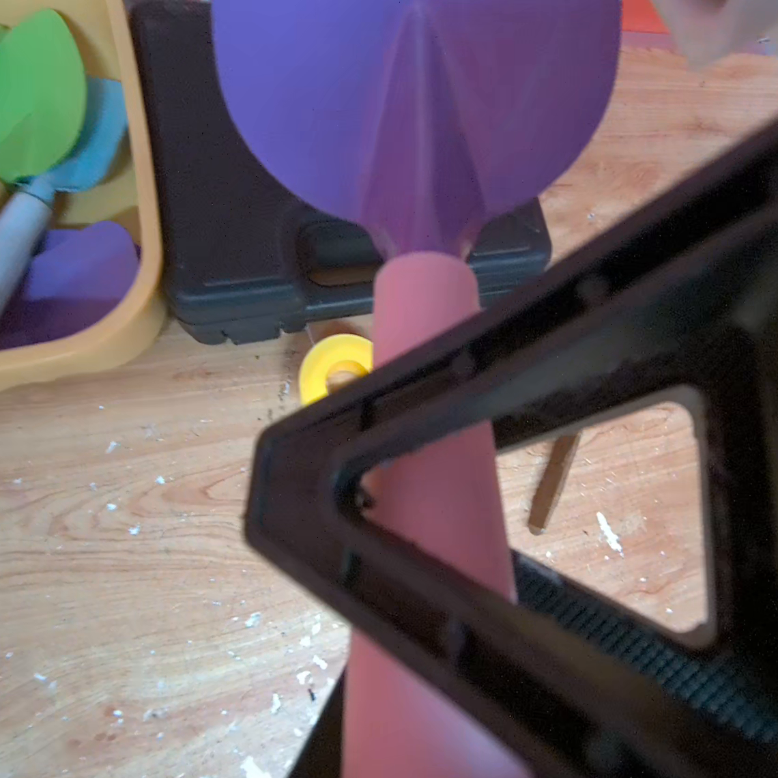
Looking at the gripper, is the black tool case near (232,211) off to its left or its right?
Left, judging by the image.

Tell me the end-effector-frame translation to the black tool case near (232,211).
You'd move 10.8 cm to the left, 5.9 cm up and 20.0 cm forward.

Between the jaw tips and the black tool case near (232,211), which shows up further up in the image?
In the image, the black tool case near (232,211) appears further up.

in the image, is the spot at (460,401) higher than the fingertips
Yes.

